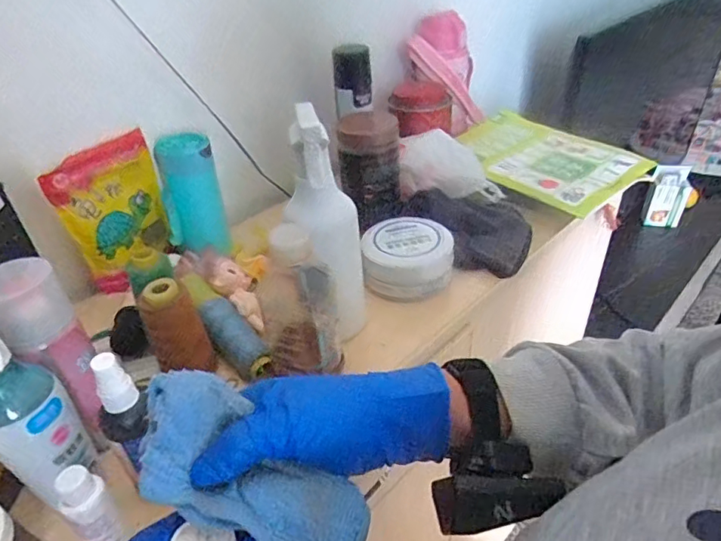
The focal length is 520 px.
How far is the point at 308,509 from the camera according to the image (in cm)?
26.7

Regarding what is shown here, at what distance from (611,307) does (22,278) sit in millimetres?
1628

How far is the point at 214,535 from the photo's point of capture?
25.9 centimetres

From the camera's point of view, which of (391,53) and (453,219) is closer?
(453,219)

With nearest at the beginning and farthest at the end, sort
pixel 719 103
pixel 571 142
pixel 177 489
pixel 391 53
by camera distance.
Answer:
pixel 177 489 < pixel 571 142 < pixel 391 53 < pixel 719 103

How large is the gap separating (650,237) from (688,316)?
1.325 feet

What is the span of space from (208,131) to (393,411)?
488 millimetres

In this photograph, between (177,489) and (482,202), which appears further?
(482,202)

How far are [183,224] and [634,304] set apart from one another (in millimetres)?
1473

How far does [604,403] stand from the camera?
30.6cm

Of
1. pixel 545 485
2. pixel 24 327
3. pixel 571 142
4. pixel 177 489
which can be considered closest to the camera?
pixel 177 489

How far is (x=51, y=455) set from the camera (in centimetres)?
35.7

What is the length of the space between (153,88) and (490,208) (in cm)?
43.3

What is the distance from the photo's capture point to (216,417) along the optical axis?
277 mm

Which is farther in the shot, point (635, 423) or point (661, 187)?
point (661, 187)

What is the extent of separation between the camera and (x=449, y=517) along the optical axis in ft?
0.93

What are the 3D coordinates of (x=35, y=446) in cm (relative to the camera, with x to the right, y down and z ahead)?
(-22.1, 11.9, 35.1)

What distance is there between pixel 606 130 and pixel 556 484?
62.45 inches

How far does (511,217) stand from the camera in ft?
2.16

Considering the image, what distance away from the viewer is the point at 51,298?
37.4cm

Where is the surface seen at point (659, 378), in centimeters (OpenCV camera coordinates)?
(17.8, 6.4, 30.9)

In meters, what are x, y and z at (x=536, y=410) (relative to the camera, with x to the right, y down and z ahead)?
(0.105, 0.084, 0.308)

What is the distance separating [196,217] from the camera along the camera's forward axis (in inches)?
23.61
